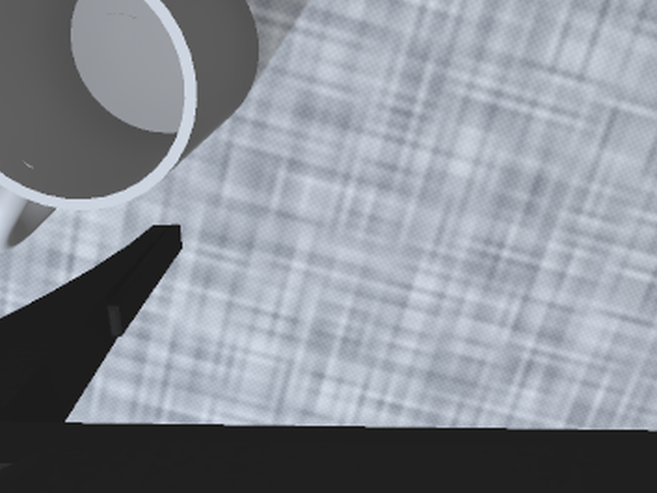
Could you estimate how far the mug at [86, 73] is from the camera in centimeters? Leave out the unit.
27.8
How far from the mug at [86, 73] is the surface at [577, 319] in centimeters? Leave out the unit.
19.8
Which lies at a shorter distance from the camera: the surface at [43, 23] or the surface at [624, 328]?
surface at [43, 23]
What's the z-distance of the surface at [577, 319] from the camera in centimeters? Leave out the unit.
29.6
